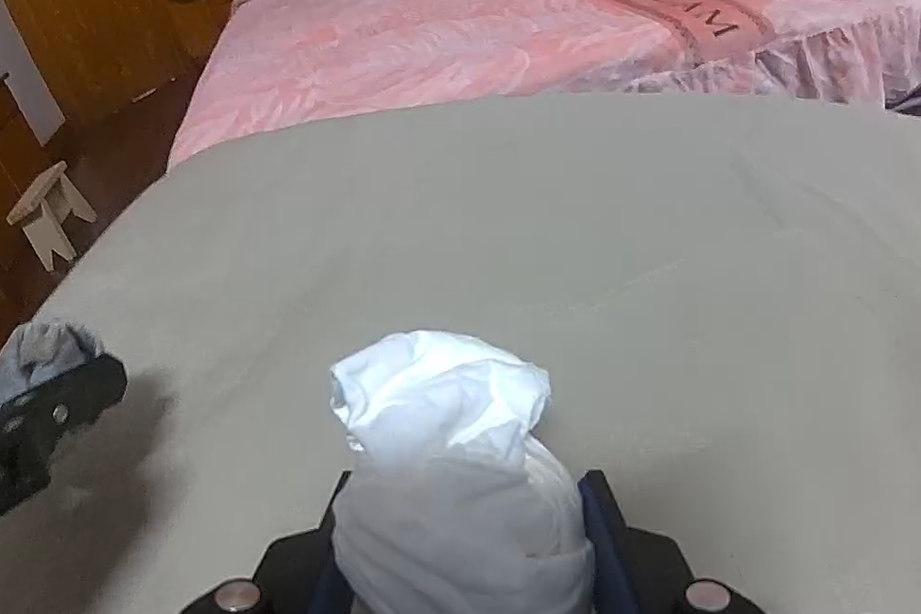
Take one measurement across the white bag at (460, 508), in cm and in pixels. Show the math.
Physical size ≈ 4.3 cm
Endpoints: (334, 510), (580, 508)
Size in pixels = sqrt((580 - 334)^2 + (510 - 508)^2) = 246 px
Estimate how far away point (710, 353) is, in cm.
17.4
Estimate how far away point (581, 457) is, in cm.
16.2
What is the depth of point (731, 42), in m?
0.541
